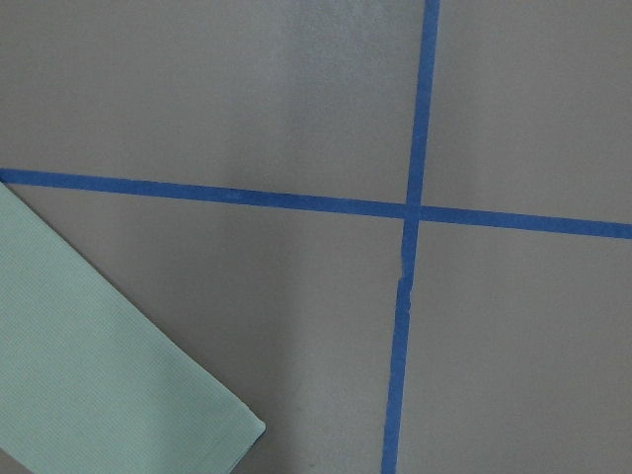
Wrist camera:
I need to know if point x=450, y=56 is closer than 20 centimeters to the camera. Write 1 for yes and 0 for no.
0

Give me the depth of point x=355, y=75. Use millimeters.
309 millimeters

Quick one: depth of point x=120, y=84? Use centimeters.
31.2 centimeters

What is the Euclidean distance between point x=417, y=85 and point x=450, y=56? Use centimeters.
3.0 centimeters

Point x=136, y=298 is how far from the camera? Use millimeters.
313 millimeters

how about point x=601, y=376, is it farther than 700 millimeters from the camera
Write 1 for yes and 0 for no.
0

